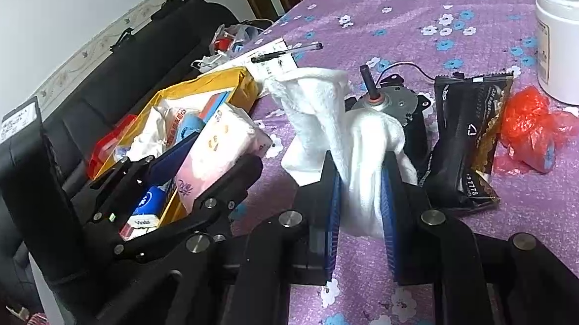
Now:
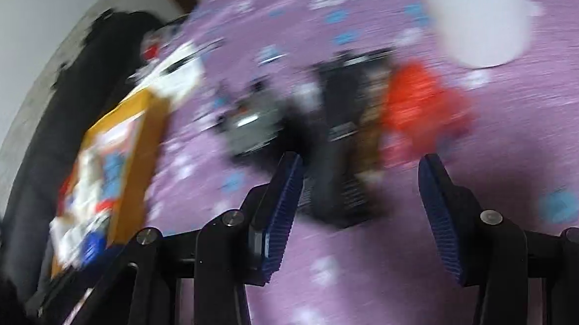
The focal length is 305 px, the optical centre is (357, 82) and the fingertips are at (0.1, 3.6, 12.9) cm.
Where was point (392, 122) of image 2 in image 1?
[507, 134]
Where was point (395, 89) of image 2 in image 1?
[513, 108]
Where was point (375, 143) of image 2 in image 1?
[493, 149]
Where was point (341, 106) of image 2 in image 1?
[465, 113]
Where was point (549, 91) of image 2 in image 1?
out of view
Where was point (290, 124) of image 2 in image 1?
[416, 119]
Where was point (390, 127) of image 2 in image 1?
[505, 138]
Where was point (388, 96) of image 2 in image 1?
[506, 113]
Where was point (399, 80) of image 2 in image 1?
[516, 101]
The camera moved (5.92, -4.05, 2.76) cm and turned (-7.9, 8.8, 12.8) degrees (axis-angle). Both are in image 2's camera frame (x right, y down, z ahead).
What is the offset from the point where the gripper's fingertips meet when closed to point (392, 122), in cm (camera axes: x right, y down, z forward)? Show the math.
Match in image 1: (507, 134)
Lens distortion: too large to triangulate
Estimated depth ≈ 19.8 cm
Right of the camera = (x - centre x) × depth / focal length = (392 - 357) × 19.8 / 305 = 2.3 cm
Down from the camera = (y - centre y) × depth / focal length = (122 - 82) × 19.8 / 305 = 2.6 cm
Offset = (right, down, depth) - fingertips = (2.3, 2.6, 19.8) - (0.1, 3.6, 12.9) = (2.2, -1.0, 6.9) cm
Would closing now pinch that exact spot? no
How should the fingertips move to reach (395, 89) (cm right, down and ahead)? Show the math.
Match in image 1: (513, 108)
Lens distortion: too large to triangulate
Estimated depth ≈ 20.2 cm
Right of the camera = (x - centre x) × depth / focal length = (395 - 357) × 20.2 / 305 = 2.5 cm
Down from the camera = (y - centre y) × depth / focal length = (89 - 82) × 20.2 / 305 = 0.5 cm
Offset = (right, down, depth) - fingertips = (2.5, 0.5, 20.2) - (0.1, 3.6, 12.9) = (2.4, -3.1, 7.3) cm
Would closing now pinch that exact spot? no
